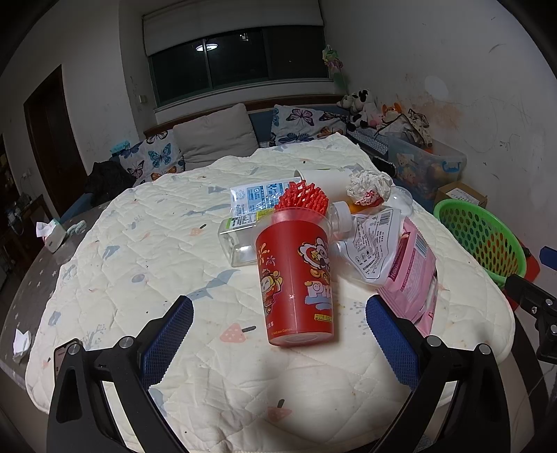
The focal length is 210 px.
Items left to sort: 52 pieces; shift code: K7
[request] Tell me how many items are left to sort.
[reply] There are 52 pieces left to sort.
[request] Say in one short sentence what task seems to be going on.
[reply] The gripper seems to be reaching for the tall red cartoon-printed container on the table.
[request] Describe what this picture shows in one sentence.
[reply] A black gripper reaches over a table with a pale patterned cloth, where a tall red cup with cartoon figures stands among boxes, foam nets and other items, with cushions and a dark window behind.
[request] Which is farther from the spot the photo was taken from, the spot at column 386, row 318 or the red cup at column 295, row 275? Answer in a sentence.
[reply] Measured from the camera, the farther of the spot at column 386, row 318 and the red cup at column 295, row 275 is the red cup at column 295, row 275.
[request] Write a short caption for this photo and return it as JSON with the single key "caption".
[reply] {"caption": "A gripper over a cloth-covered table with a pile of assorted items"}
